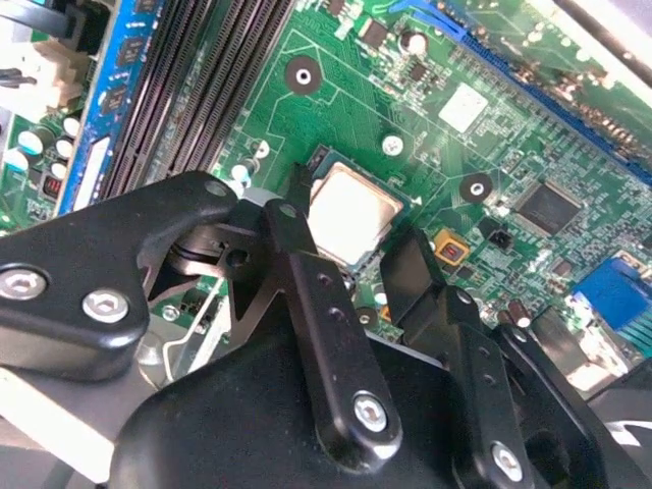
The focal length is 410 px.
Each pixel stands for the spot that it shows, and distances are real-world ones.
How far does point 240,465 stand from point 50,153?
0.135 meters

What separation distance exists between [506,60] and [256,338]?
0.101 meters

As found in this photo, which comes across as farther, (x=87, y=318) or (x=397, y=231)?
(x=397, y=231)

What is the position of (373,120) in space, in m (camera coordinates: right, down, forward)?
(0.017, -0.042, 0.139)

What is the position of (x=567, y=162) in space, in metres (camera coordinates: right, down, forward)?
(0.088, -0.029, 0.145)

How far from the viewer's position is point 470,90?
133 millimetres

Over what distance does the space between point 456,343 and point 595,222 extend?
9.9 centimetres

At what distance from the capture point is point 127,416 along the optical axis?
0.061m

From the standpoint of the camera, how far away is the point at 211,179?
0.357ft

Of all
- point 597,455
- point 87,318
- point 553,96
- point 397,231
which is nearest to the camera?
point 87,318

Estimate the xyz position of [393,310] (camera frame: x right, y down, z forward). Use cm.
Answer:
(2.4, 2.4, 14.2)

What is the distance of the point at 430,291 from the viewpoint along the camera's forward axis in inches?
5.06

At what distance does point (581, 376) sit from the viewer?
0.154 metres

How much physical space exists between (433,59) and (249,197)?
7.3 centimetres

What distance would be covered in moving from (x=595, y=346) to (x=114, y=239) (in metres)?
0.185

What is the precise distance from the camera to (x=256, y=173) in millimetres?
149

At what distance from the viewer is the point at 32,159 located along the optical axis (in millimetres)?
140

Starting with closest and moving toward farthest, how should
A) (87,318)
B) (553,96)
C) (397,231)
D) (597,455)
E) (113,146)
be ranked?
(87,318), (597,455), (553,96), (113,146), (397,231)

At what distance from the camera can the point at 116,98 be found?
0.382ft

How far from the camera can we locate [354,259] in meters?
0.159

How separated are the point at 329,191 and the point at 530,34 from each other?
83 millimetres

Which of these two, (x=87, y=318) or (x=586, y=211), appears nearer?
(x=87, y=318)

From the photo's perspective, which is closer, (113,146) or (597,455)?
(597,455)
